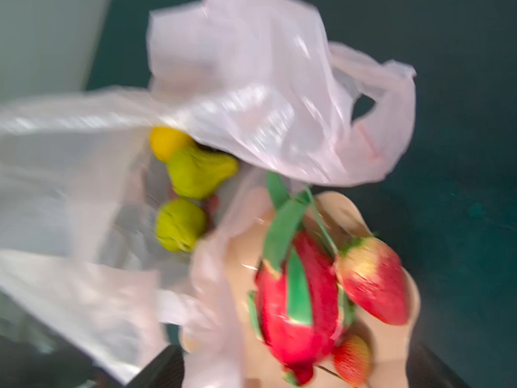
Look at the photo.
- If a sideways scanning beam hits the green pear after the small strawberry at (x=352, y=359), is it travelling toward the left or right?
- Left.
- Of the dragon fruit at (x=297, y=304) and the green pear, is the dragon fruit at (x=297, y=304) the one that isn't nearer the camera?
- No.
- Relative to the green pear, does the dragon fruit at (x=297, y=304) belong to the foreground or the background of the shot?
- The foreground.
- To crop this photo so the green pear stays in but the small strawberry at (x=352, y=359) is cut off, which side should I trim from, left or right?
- Right.
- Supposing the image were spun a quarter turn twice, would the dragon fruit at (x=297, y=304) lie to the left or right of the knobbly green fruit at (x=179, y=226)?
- Left.
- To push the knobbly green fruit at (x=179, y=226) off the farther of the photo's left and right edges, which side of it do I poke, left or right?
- Left.
